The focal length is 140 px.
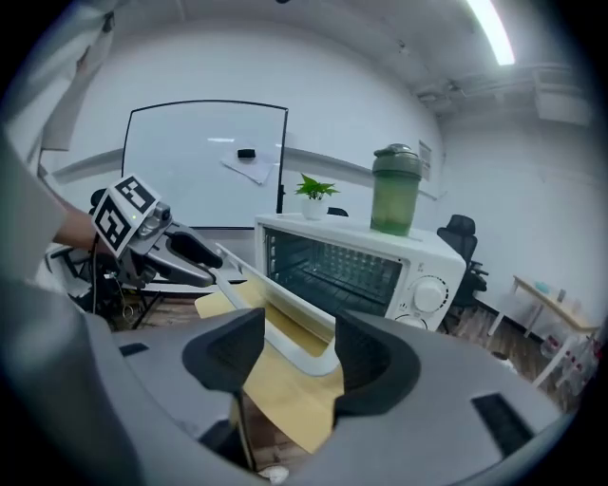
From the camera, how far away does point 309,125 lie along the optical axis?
41.83 inches

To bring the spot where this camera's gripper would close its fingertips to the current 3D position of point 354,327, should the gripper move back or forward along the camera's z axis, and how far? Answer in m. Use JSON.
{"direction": "back", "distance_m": 0.037}

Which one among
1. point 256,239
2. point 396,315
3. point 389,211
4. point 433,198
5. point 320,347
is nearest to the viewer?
point 396,315

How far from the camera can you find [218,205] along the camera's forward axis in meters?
0.870

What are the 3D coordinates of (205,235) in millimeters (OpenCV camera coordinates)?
(-870, -25, 1135)

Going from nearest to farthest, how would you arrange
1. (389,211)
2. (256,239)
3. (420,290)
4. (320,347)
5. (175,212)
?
(420,290)
(389,211)
(320,347)
(256,239)
(175,212)

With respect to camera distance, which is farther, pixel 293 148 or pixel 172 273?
pixel 293 148

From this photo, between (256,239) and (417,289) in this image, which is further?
(256,239)

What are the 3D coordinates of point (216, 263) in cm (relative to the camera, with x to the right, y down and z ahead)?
(-14.9, 4.3, 22.2)

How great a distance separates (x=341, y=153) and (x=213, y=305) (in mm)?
1484

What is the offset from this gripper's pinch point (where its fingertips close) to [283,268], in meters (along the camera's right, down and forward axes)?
(-0.057, 0.044, 0.354)

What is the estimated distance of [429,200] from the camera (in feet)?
6.742

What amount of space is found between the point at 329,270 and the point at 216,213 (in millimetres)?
821

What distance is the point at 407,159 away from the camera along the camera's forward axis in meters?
0.175

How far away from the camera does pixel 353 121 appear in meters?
1.177

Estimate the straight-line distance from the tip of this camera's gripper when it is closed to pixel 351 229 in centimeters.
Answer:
18.0

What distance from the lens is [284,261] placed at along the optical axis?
458 mm

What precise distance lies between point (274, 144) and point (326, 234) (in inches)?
37.18

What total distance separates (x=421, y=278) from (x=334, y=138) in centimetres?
143.4

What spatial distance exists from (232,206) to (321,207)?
2.661 ft

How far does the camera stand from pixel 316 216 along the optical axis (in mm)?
304

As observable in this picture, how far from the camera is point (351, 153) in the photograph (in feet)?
4.152

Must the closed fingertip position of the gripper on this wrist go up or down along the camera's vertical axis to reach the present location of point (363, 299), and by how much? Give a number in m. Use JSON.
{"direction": "down", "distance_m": 0.142}

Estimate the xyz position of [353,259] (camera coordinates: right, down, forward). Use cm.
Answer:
(17.6, 7.2, 47.5)

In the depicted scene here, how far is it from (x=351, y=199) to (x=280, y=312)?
58.87 inches

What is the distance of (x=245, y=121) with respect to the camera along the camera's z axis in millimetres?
770
